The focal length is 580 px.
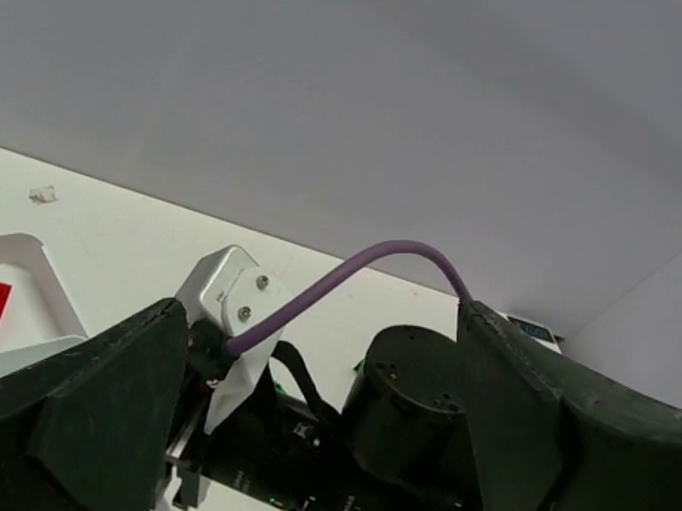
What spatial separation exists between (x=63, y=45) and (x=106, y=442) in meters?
0.542

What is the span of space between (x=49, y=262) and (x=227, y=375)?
30.9cm

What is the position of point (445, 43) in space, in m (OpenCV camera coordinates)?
(0.109, -0.222, 0.605)

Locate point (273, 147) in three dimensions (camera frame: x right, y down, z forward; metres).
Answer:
(-0.077, -0.124, 0.663)

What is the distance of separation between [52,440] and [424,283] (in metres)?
0.817

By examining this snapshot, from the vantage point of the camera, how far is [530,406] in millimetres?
90

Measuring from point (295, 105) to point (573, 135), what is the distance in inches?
13.93

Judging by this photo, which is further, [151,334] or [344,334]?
[344,334]

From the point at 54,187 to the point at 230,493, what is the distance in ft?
1.185

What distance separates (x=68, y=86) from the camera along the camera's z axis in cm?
56.9

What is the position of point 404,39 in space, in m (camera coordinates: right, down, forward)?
(0.065, -0.223, 0.594)

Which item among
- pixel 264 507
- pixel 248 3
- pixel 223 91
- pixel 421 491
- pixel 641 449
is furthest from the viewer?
pixel 223 91

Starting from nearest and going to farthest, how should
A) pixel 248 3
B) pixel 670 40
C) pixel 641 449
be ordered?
pixel 641 449
pixel 248 3
pixel 670 40

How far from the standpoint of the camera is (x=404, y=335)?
0.915 ft

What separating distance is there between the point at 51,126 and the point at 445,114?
0.428 meters

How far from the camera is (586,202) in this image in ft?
2.684

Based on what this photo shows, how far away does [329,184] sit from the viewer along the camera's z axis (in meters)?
0.716

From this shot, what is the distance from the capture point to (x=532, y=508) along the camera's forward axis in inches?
3.53

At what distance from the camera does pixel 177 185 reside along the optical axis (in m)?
0.678

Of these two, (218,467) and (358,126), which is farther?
(358,126)

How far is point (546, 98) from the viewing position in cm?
67.6

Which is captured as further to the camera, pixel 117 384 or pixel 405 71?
pixel 405 71

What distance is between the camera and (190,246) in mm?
662
